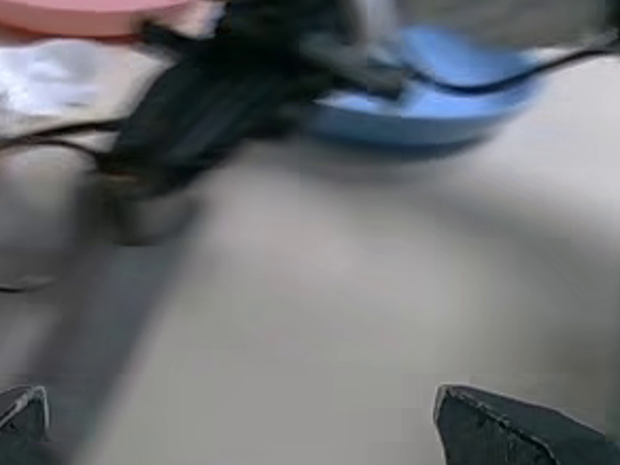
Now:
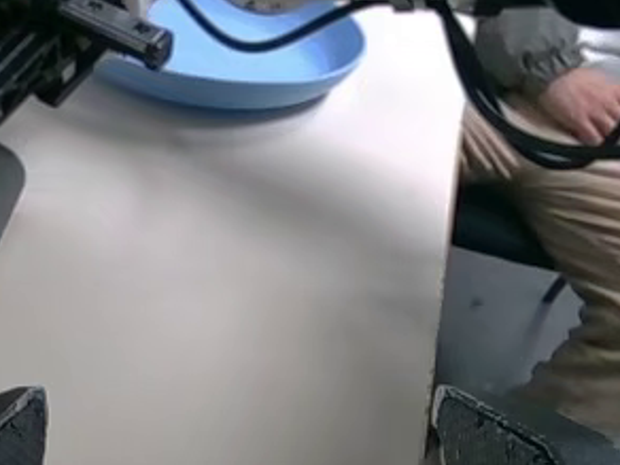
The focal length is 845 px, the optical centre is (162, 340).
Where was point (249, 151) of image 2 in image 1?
[440, 186]
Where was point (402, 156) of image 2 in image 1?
[601, 193]
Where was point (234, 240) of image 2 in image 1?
[429, 278]
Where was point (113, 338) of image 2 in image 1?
[310, 377]
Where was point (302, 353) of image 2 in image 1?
hidden
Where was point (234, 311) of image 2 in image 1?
[436, 353]
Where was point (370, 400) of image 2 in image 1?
out of view
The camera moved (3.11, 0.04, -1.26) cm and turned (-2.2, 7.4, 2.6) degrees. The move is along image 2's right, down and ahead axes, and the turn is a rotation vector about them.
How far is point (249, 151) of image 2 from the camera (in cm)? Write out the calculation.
In image 1: (440, 186)
Lens distortion: small
With the camera's turn undone = (440, 186) rotated by (2.2, -7.4, -2.6) degrees = (317, 148)
Parallax in x = 317 - 249 = 68 px
Pixels from centre = 317 - 162 = 155 px
Depth = (focal length * move right - pixels from centre * move ahead) / parallax = (845 * 3.11 - 155 * (-1.26)) / 68 = (2627.95 - (-195.3)) / 68 = 2823.25 / 68 = 41.5 cm
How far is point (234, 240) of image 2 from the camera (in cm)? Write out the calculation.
In image 1: (429, 278)
Lens distortion: small
With the camera's turn undone = (429, 278) rotated by (2.2, -7.4, -2.6) degrees = (310, 238)
Parallax in x = 310 - 234 = 76 px
Pixels from centre = 310 - 162 = 148 px
Depth = (focal length * move right - pixels from centre * move ahead) / parallax = (845 * 3.11 - 148 * (-1.26)) / 76 = (2627.95 - (-186.48)) / 76 = 2814.43 / 76 = 37.0 cm
